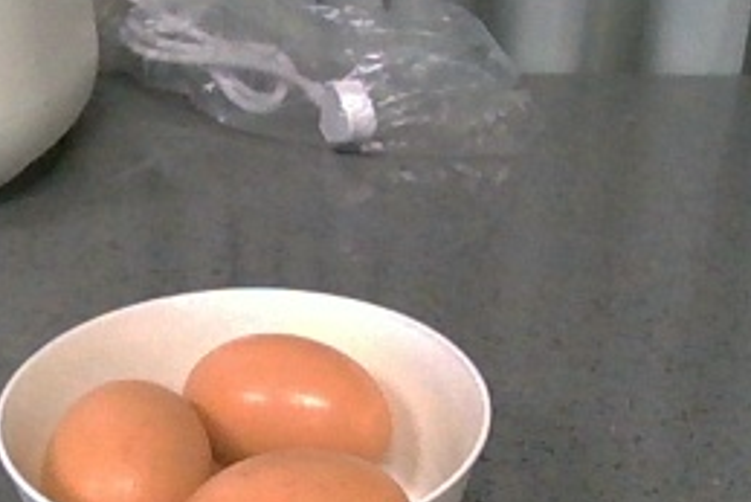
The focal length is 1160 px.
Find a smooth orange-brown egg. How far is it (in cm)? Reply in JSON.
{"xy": [268, 393], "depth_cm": 29.8}
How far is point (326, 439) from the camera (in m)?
0.294
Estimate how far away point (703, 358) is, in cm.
39.0
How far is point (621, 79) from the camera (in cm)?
69.5
